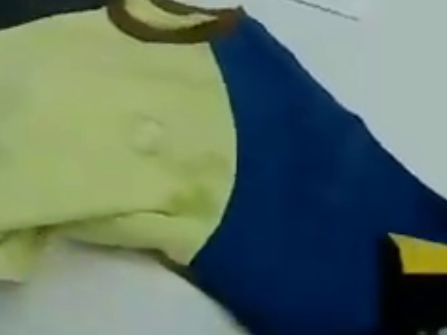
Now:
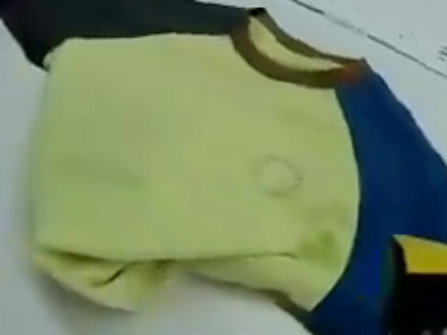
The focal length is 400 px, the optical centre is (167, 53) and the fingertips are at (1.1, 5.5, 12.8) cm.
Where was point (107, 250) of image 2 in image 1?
out of view
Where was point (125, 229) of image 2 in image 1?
[5, 203]
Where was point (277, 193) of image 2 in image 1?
[150, 152]
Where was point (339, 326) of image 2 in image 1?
[224, 279]
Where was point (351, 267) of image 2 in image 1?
[228, 218]
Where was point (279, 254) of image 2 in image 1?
[148, 211]
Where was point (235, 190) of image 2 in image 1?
[109, 153]
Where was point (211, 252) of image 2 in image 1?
[83, 215]
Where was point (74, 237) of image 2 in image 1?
out of view
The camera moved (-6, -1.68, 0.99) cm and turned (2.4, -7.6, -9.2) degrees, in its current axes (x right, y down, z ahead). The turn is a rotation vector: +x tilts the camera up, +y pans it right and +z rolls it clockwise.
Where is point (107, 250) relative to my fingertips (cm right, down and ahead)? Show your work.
Same point in image 1: out of view, so can't triangulate
Estimated depth ≈ 18.5 cm
Right of the camera ≈ -3.1 cm
Down from the camera ≈ 10.1 cm
Offset = (right, down, depth) - fingertips = (-3.1, 10.1, 18.5) - (1.1, 5.5, 12.8) = (-4.2, 4.6, 5.7) cm
Between the fingers? no
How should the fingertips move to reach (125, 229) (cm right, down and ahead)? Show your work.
Same point in image 1: (5, 203)
Lens distortion: too large to triangulate
Estimated depth ≈ 20.2 cm
Right of the camera ≈ -2.3 cm
Down from the camera ≈ 9.6 cm
Offset = (right, down, depth) - fingertips = (-2.3, 9.6, 20.2) - (1.1, 5.5, 12.8) = (-3.4, 4.1, 7.4) cm
Between the fingers? no
